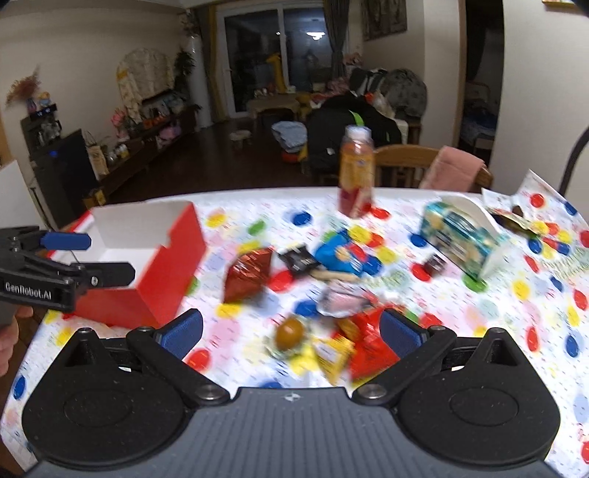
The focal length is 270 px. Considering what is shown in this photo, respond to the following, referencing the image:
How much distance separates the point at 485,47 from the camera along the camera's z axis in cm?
231.0

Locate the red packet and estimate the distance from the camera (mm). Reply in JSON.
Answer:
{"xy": [249, 274], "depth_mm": 397}

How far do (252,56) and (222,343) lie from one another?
5.04m

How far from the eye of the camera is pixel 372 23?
263.3 cm

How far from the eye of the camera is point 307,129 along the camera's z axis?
1.86 meters

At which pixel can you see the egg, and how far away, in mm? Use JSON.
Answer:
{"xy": [290, 333], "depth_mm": 335}

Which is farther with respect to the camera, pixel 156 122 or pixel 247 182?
pixel 156 122

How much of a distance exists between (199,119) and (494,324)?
4.93 m

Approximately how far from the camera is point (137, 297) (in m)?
0.31

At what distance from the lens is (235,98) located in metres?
4.48

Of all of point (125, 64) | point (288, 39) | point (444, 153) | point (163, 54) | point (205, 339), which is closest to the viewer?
point (205, 339)

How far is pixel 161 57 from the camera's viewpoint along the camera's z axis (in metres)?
3.08

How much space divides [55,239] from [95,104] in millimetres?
3160

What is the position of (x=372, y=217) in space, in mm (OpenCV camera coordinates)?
(172, -60, 565)

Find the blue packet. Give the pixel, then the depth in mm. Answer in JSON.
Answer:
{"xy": [341, 254], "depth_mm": 411}

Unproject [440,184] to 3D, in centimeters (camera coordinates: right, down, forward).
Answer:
(51.8, -21.2, 84.1)

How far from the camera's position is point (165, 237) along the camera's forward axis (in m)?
0.52

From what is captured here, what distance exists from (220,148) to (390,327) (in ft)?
11.76

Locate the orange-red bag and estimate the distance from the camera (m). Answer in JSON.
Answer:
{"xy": [368, 349], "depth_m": 0.285}

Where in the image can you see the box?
[147, 265]

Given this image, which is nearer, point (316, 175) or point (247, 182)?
point (316, 175)

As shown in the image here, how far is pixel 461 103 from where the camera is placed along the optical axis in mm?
1662
